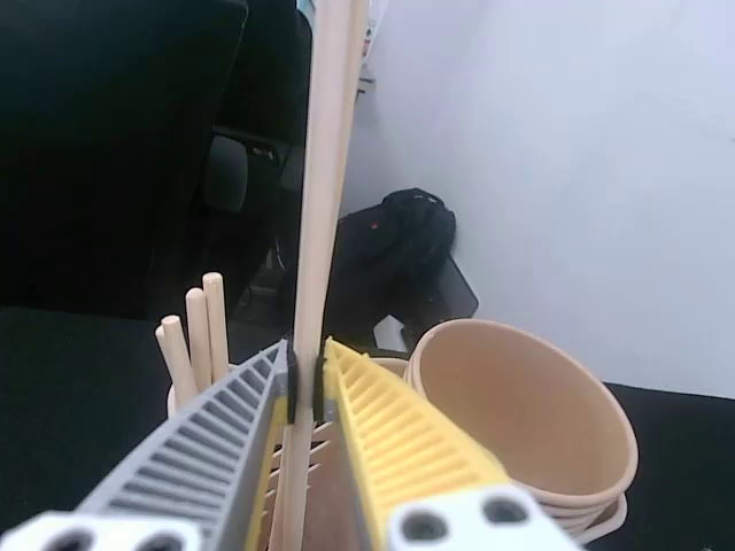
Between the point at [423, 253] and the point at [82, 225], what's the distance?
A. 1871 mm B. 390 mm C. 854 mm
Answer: C
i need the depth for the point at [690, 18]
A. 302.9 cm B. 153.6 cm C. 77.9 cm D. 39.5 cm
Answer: C
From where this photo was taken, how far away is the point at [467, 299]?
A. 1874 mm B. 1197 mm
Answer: B
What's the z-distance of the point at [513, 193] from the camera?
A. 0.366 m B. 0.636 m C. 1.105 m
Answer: C
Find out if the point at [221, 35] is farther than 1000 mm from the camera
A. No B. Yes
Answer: A
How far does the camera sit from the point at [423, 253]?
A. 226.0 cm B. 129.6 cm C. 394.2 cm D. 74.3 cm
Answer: B
